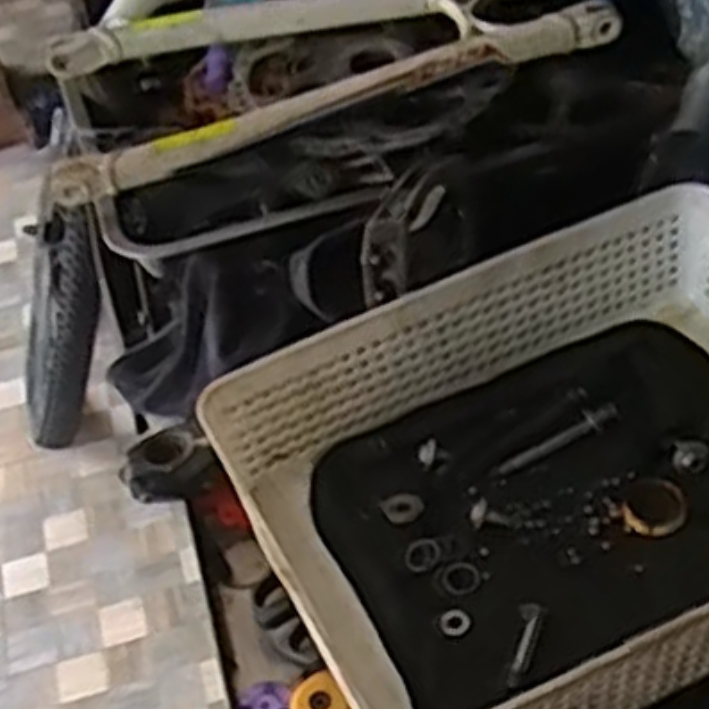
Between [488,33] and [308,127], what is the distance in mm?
135

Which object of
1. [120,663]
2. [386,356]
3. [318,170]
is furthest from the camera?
[120,663]

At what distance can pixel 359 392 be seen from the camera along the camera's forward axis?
0.670 meters

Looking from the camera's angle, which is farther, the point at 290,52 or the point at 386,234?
the point at 290,52

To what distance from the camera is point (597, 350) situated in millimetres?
697

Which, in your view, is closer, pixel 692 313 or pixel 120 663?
pixel 692 313

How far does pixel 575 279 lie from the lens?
689 mm

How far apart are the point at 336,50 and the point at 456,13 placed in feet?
0.285

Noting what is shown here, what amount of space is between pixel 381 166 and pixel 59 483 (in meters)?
1.225

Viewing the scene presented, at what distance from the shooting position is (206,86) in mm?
870

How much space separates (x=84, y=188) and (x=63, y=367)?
38.37 inches

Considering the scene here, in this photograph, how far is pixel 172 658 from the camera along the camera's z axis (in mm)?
1618

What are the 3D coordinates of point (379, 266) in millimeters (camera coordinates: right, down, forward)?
(14, -48, 648)

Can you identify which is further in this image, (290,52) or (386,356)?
(290,52)

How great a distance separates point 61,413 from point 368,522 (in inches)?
46.75

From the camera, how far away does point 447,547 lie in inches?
24.17

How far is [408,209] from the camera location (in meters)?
0.643

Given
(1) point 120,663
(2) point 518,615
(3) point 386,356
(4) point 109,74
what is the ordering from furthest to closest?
1. (1) point 120,663
2. (4) point 109,74
3. (3) point 386,356
4. (2) point 518,615

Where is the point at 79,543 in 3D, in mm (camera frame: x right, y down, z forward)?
(-421, 290, 1789)

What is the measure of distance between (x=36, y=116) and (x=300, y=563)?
1.956 m

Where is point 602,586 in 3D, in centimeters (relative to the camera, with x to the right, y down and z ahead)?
(12.7, 11.9, 58.8)

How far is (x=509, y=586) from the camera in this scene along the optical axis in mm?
593

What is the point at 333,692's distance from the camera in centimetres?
59.1
